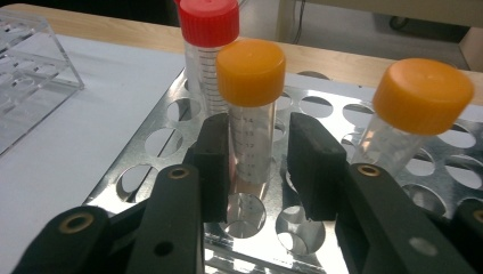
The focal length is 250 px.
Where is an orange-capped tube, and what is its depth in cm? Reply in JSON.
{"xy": [423, 95], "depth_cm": 6.1}
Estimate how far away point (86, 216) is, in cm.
5.9
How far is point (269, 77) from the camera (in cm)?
6.9
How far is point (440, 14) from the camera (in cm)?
115.4
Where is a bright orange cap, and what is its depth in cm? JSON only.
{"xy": [251, 59], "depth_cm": 7.1}
